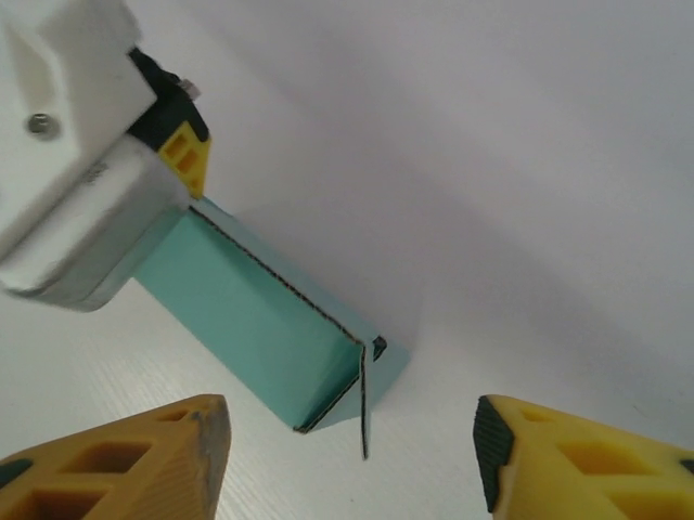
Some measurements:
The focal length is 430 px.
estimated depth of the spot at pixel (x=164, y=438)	7 cm
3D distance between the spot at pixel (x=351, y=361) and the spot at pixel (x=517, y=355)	13 cm
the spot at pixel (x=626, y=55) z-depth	28 cm
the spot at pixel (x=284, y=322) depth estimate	15 cm
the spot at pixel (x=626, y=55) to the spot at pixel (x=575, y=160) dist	9 cm
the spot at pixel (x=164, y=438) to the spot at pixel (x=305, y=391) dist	7 cm
